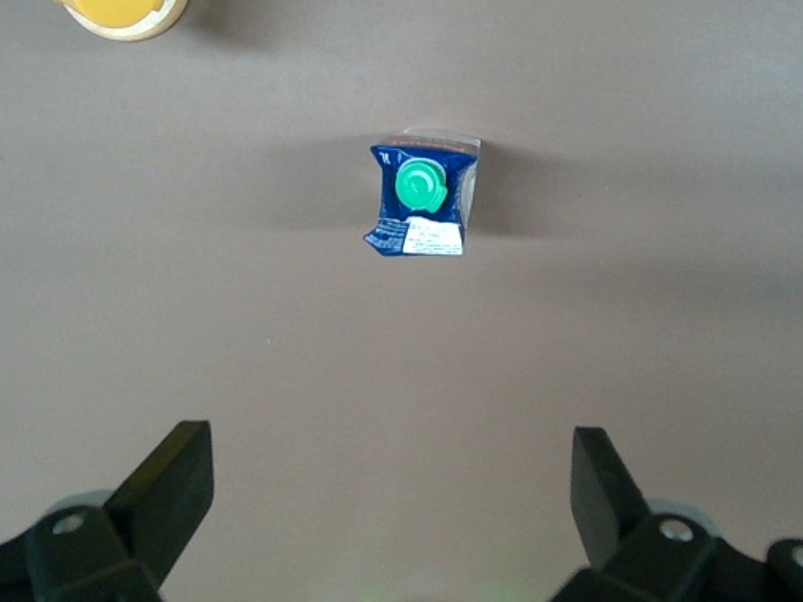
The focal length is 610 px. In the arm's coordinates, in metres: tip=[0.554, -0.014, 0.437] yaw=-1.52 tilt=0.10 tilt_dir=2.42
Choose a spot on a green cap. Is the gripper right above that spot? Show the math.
Green cap: at (421, 190)
Going straight down, the gripper lands at: (454, 219)
Gap right in the picture ≈ -0.013 m
Gap up in the picture ≈ 0.049 m
Picture right, in the arm's axes = (cos(yaw), sin(yaw)) = (cos(-1.52), sin(-1.52)) = (0.051, -0.999)
Picture up, in the arm's axes = (-sin(yaw), cos(yaw)) = (0.999, 0.051)
Move = gap right × picture right + gap up × picture up = -0.013 × (0.051, -0.999) + 0.049 × (0.999, 0.051) = (0.048, 0.015) m
New position = tip + move = (0.554, -0.014) + (0.048, 0.015) = (0.602, 0.001) m
Distance to move = √(0.048² + 0.015²) = 0.050 m
Lined up (within 0.02 m)? 0.050 ≥ 0.02, so no
